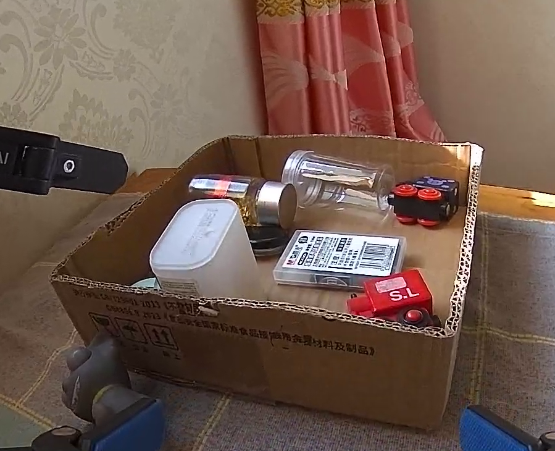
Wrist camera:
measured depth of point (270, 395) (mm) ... 256
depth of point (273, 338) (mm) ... 226
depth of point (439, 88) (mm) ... 1333
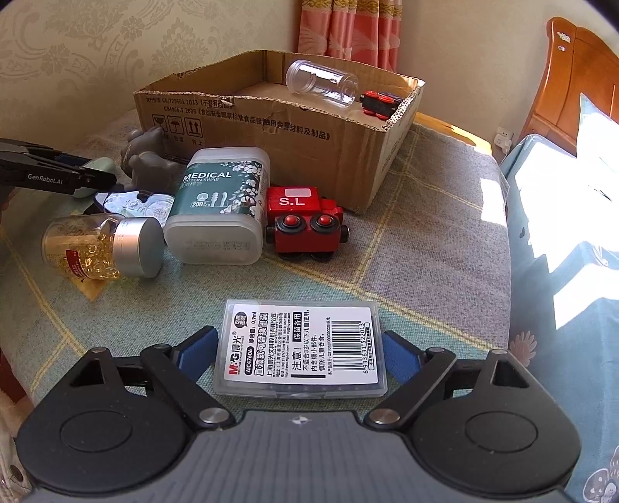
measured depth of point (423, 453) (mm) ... 42
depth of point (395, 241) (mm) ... 215
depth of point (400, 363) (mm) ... 111
